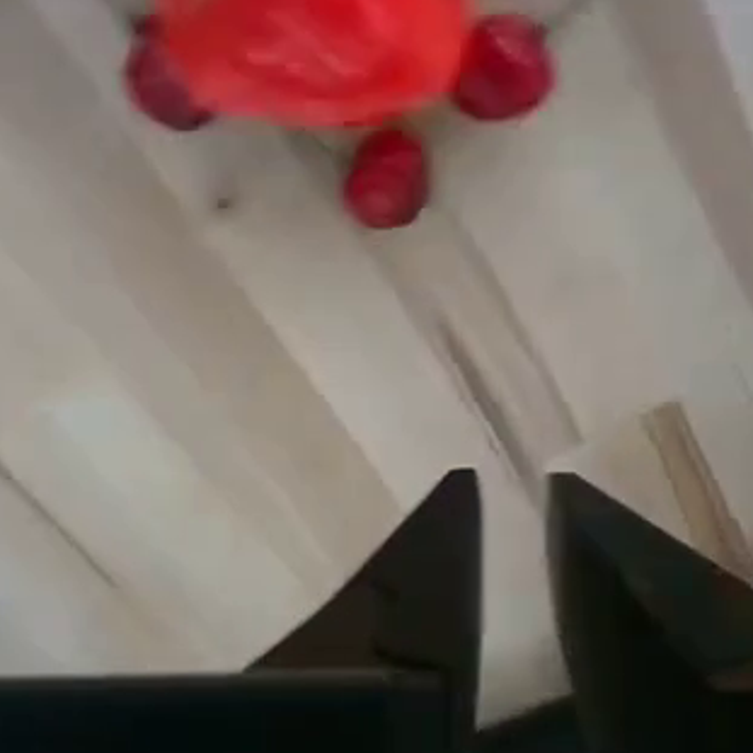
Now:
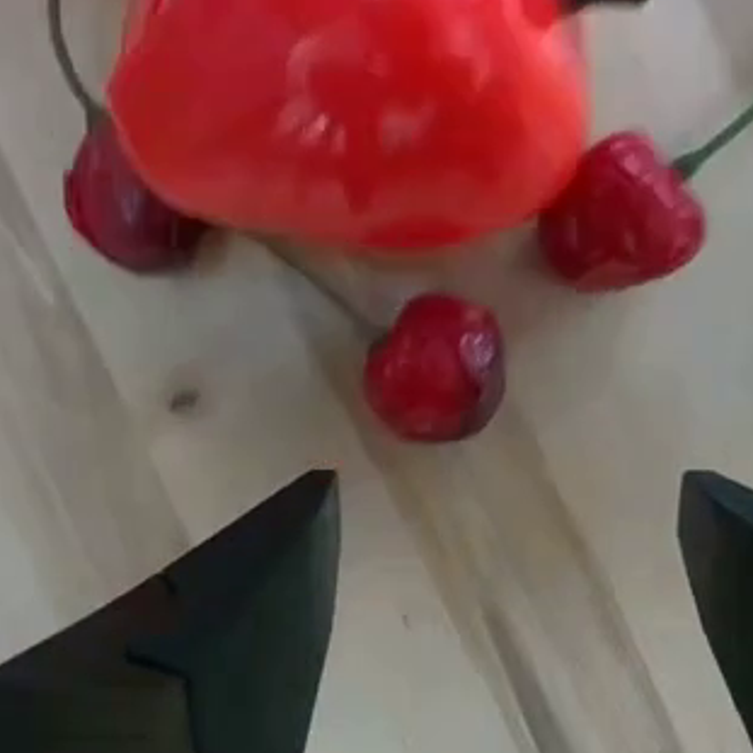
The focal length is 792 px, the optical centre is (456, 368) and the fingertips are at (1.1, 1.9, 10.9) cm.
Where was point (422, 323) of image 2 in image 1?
[376, 161]
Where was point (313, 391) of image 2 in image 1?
[310, 198]
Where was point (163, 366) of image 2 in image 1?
[206, 185]
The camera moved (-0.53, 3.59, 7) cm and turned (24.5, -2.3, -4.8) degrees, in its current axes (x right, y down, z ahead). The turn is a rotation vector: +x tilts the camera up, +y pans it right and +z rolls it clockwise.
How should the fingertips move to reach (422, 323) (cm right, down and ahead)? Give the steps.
Same point in image 1: (376, 161)
Lens distortion: small
With the camera's turn undone = (376, 161) rotated by (-24.5, 2.3, 4.8) degrees = (413, 501)
Shift in y = 501 - 323 = 178 px
Pixels from centre = 501 - 368 = 133 px
Depth = (focal length * move down - pixels from centre * move ahead) / shift = (792 * 3.59 - 133 * 7) / 178 = (2843.28 - 931) / 178 = 1912.28 / 178 = 10.7 cm
Right of the camera = (x - centre x) * depth / focal length = (422 - 456) * 10.7 / 792 = -0.5 cm
Down from the camera = (y - centre y) * depth / focal length = (323 - 368) * 10.7 / 792 = -0.6 cm
Offset = (right, down, depth) - fingertips = (-0.5, -0.6, 10.7) - (1.1, 1.9, 10.9) = (-1.6, -2.5, -0.2) cm
Is that point where the fingertips would close? no
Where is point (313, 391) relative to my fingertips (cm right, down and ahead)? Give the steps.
Same point in image 1: (310, 198)
Lens distortion: small
With the camera's turn undone = (310, 198) rotated by (-24.5, 2.3, 4.8) degrees = (344, 531)
Shift in y = 531 - 391 = 140 px
Pixels from centre = 531 - 368 = 163 px
Depth = (focal length * move down - pixels from centre * move ahead) / shift = (792 * 3.59 - 163 * 7) / 140 = (2843.28 - 1141) / 140 = 1702.28 / 140 = 12.2 cm
Right of the camera = (x - centre x) * depth / focal length = (313 - 456) * 12.2 / 792 = -2.2 cm
Down from the camera = (y - centre y) * depth / focal length = (391 - 368) * 12.2 / 792 = 0.4 cm
Offset = (right, down, depth) - fingertips = (-2.2, 0.4, 12.2) - (1.1, 1.9, 10.9) = (-3.3, -1.5, 1.3) cm
Is that point where the fingertips would close? no
